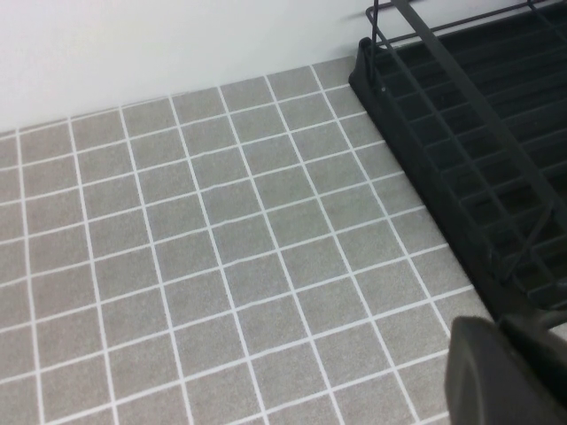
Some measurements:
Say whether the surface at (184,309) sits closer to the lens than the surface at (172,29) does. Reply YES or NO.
YES

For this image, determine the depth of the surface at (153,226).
roughly 18.0 inches

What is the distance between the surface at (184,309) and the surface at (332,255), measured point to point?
roughly 4.9 inches

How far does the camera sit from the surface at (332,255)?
roughly 17.2 inches

